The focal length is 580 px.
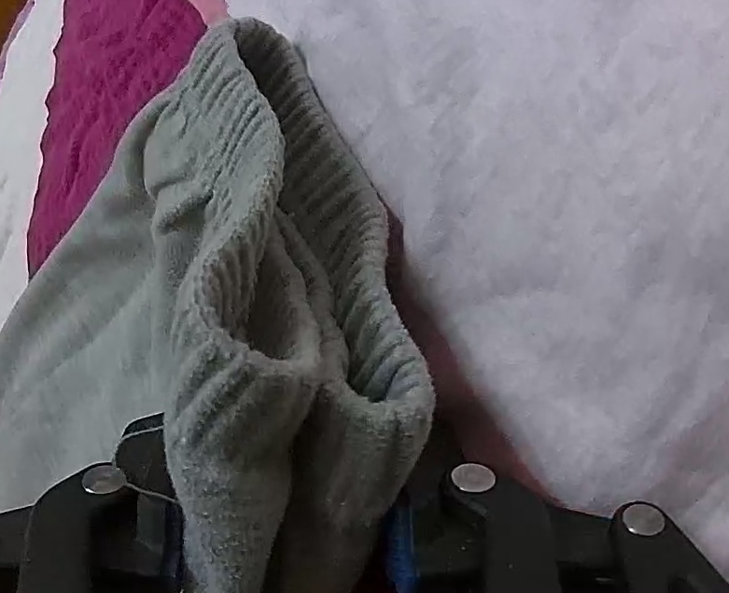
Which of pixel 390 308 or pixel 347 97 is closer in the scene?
pixel 390 308

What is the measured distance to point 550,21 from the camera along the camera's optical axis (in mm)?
91

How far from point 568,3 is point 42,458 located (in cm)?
20.4

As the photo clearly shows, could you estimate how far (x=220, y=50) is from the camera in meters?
0.12

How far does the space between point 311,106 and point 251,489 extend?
8.4 cm

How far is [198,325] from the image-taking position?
7.9cm

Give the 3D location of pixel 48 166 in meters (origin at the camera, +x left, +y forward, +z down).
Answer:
(0.201, 0.319, -0.080)

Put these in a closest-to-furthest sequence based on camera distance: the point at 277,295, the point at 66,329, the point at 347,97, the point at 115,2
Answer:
the point at 277,295 → the point at 347,97 → the point at 66,329 → the point at 115,2

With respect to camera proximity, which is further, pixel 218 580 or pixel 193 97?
pixel 193 97

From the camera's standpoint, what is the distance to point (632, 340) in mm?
77

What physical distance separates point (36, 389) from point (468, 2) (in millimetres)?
186

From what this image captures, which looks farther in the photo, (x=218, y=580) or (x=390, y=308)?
(x=390, y=308)

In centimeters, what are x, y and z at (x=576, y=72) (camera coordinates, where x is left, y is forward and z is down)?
(-3.7, 8.7, -3.6)

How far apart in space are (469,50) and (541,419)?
6.8 centimetres

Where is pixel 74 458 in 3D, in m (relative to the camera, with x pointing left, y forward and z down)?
(0.090, 0.161, 0.054)

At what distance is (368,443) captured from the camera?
0.08 meters

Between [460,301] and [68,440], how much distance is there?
0.456ft

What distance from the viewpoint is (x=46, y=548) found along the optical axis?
0.06 metres

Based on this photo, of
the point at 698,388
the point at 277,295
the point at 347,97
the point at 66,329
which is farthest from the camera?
the point at 66,329

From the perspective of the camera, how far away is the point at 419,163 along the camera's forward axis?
0.11 meters

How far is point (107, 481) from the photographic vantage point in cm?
7.5

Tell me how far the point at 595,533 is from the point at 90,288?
0.527 ft

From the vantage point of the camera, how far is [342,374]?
90 millimetres
